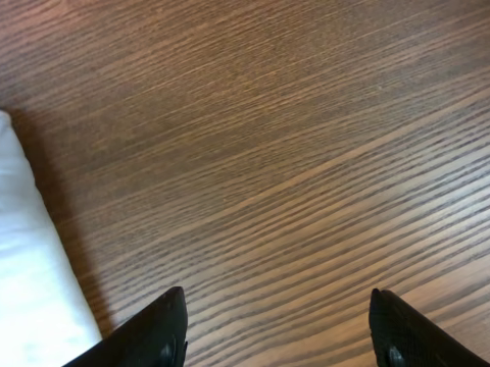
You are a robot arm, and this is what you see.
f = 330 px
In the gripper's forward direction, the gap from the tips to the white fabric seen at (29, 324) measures two inches.
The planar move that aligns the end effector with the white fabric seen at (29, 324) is six inches left and three inches down.
